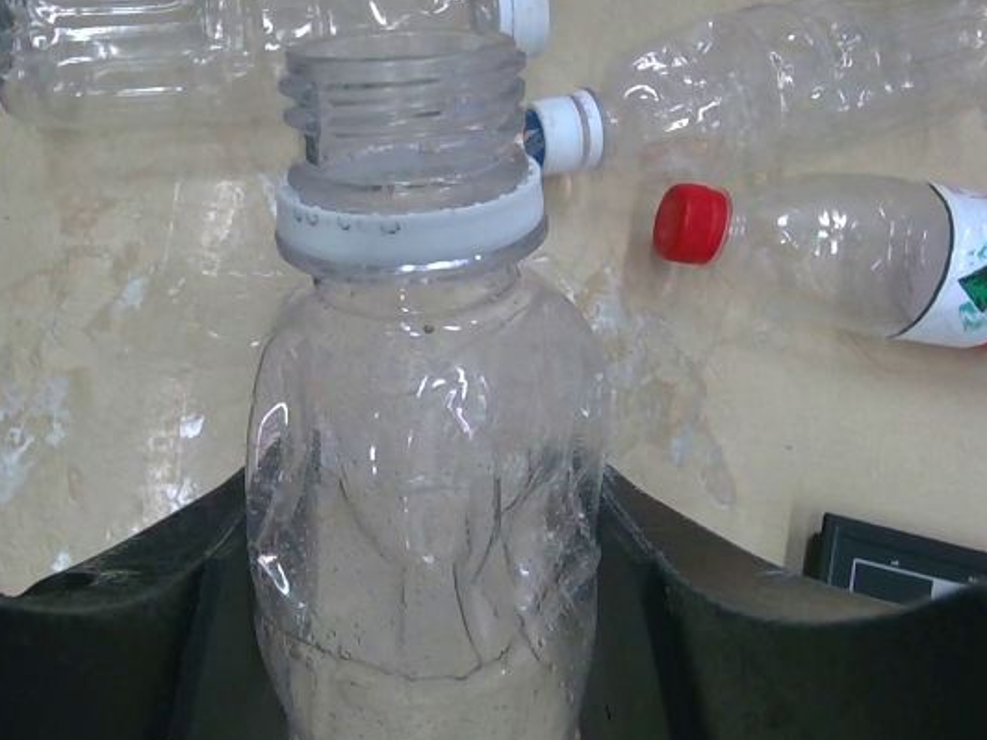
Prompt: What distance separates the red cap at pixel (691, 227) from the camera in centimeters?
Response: 28.5 centimeters.

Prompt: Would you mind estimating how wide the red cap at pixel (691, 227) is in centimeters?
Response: 2.9 centimeters.

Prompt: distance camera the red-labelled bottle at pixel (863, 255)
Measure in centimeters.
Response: 28.4 centimeters.

